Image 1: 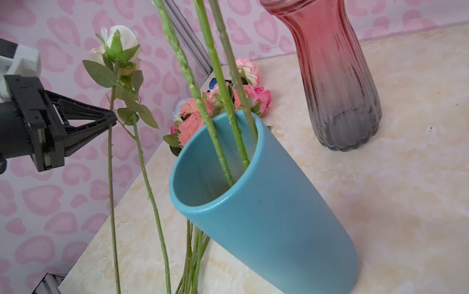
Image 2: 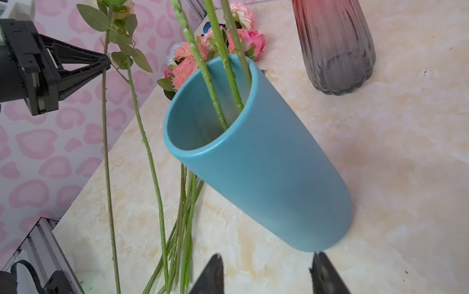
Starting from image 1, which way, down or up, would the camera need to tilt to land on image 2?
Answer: Down.
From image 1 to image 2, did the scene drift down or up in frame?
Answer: Up.
